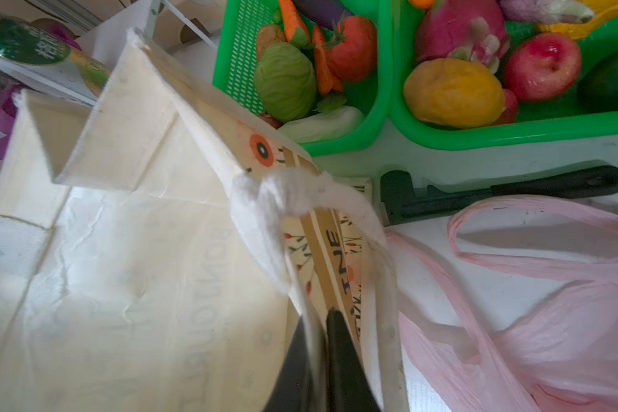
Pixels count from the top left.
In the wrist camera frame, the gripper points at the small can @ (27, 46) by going up.
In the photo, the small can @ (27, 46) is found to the left of the gripper.
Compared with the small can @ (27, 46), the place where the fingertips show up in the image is lower.
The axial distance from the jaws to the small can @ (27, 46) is 26 centimetres.
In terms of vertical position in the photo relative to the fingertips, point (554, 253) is further up.
